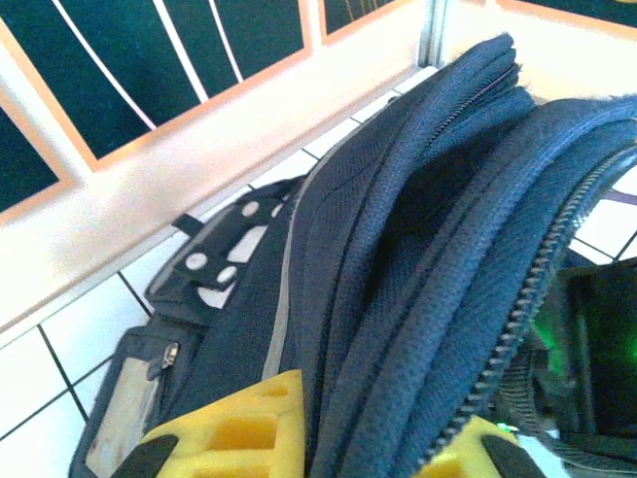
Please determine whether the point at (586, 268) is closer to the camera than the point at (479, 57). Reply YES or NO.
NO

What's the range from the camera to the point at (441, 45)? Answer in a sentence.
Its depth is about 71.8 centimeters.

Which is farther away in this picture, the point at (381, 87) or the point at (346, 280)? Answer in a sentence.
The point at (381, 87) is the more distant one.

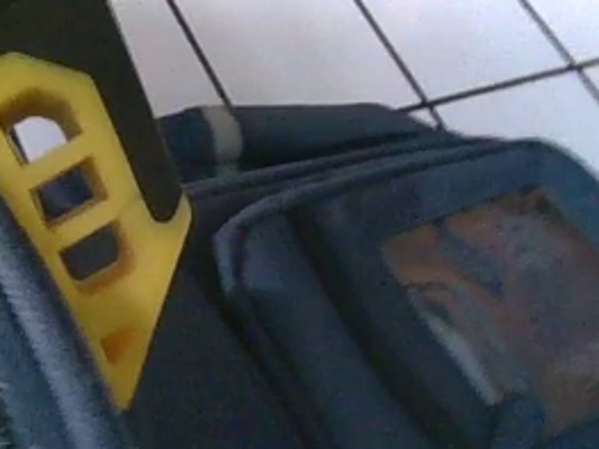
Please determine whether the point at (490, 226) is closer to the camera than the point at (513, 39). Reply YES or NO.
YES

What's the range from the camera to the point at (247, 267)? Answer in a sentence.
Its depth is about 27.0 centimeters.

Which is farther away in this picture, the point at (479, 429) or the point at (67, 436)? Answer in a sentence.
The point at (479, 429) is the more distant one.

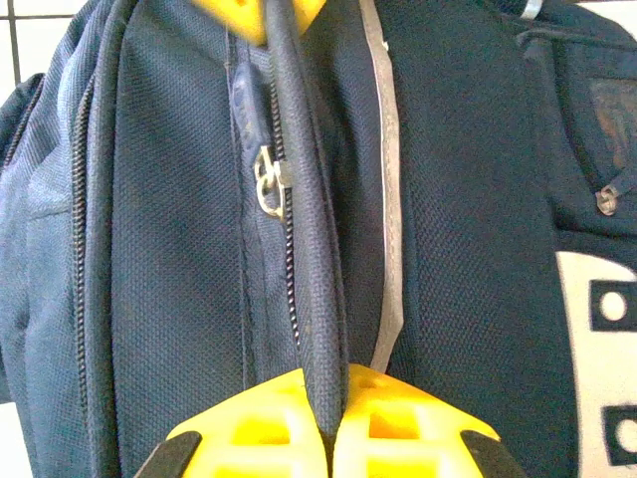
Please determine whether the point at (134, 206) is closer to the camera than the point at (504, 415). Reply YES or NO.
YES

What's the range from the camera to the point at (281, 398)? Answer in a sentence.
Its depth is about 7.4 centimeters.

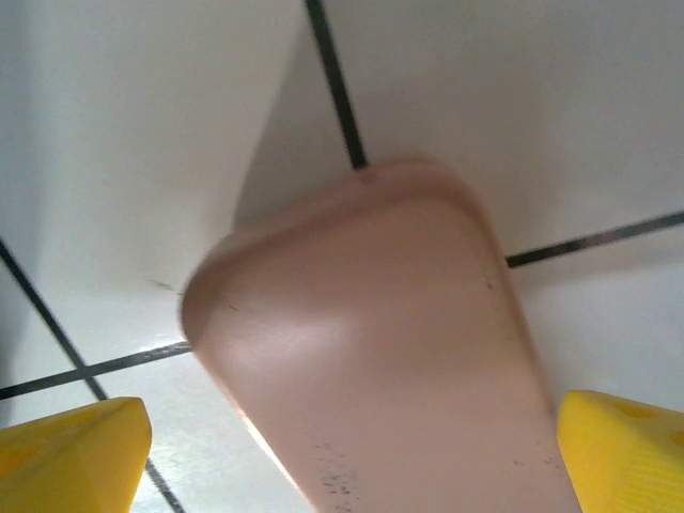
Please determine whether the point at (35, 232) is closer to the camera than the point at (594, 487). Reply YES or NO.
NO

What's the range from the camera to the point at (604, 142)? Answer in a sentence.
Its depth is about 10.2 centimeters.

